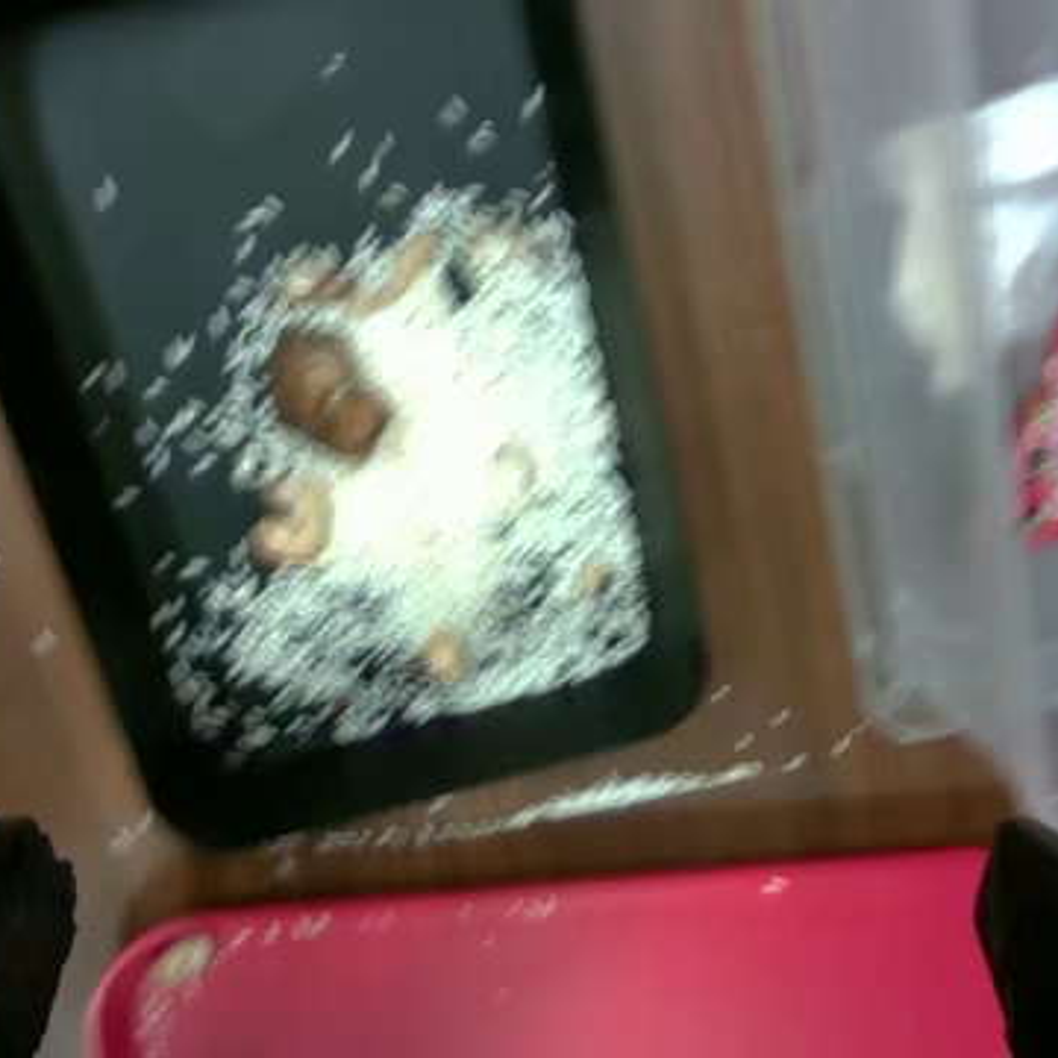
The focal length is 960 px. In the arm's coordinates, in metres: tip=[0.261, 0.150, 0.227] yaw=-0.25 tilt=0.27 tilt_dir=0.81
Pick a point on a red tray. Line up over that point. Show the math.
Red tray: pixel (789, 959)
Spot straight below the gripper: (429, 477)
Offset right in the image ≈ 0.147 m
Offset up in the image ≈ -0.205 m
Image right, in the arm's axes = (cos(yaw), sin(yaw)) = (cos(-0.25), sin(-0.25)) = (0.969, -0.247)
Image up, in the arm's axes = (-sin(yaw), cos(yaw)) = (0.247, 0.969)
Move = offset right * image right + offset up * image up = 0.147 * (0.969, -0.247) + (-0.205) * (0.247, 0.969) = (0.092, -0.235) m
Target = tip + move = (0.261, 0.150) + (0.092, -0.235) = (0.353, -0.085) m
Distance to move = sqrt(0.092^2 + (-0.235)^2) = 0.252 m
Lined up to begin with (within 0.02 m)? 0.252 >= 0.02, so no
